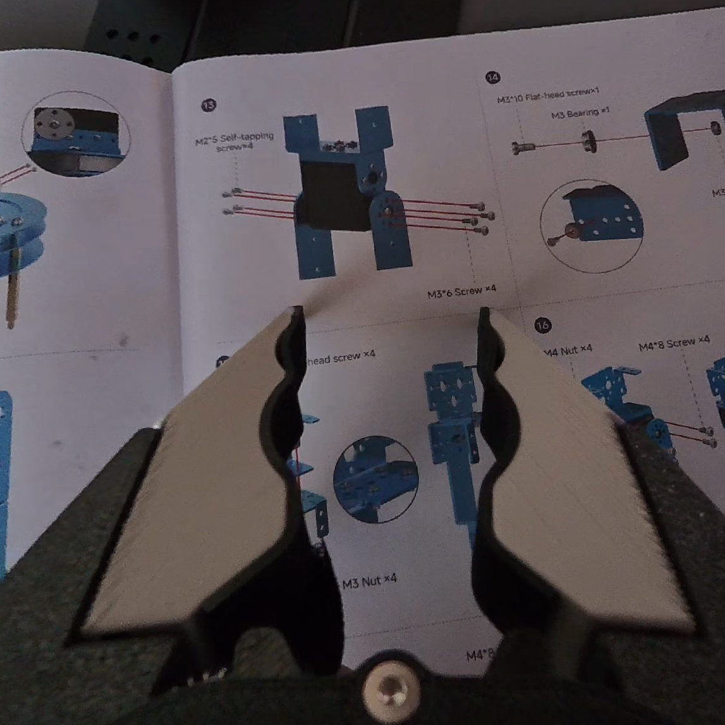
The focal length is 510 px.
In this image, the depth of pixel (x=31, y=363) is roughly fifteen centimetres.
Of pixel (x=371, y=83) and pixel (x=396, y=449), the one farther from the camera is pixel (x=371, y=83).
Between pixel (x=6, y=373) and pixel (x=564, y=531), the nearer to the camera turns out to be pixel (x=564, y=531).
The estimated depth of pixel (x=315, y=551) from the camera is fourteen centimetres.
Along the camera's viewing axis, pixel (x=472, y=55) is seventeen centimetres out.
